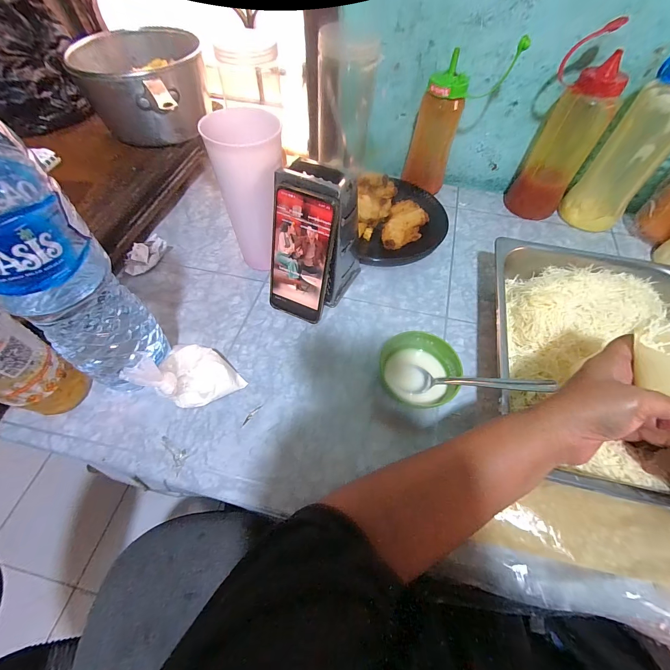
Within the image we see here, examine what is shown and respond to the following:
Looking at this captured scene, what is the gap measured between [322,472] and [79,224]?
31.2cm

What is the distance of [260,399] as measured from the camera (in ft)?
1.243

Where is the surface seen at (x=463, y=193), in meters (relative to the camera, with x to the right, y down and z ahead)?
(0.248, -0.274, 0.612)

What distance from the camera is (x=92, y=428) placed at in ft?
1.162

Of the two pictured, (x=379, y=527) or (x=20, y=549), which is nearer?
(x=379, y=527)

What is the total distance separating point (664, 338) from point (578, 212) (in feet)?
1.278

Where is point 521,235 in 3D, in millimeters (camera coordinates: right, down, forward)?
(324, -173, 550)

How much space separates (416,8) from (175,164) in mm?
428

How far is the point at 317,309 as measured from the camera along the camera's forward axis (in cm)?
42.2

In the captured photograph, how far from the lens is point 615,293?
407 mm

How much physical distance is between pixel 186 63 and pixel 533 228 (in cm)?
60.9

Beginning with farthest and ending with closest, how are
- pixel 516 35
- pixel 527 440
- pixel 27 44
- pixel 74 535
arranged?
1. pixel 74 535
2. pixel 27 44
3. pixel 516 35
4. pixel 527 440

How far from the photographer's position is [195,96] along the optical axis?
493 mm

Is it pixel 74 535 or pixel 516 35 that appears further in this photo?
pixel 74 535

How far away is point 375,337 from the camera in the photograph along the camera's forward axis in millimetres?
429

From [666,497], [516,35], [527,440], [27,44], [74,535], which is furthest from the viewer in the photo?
[74,535]

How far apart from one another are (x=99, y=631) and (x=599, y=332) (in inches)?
35.49

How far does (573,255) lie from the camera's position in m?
0.444

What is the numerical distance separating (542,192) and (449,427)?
0.434 m

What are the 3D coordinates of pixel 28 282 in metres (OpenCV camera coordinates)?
(-0.218, -0.037, 0.225)

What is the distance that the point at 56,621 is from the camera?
32.90 inches

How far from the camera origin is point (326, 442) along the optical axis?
355mm

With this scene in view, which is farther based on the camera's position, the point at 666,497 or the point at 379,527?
the point at 666,497
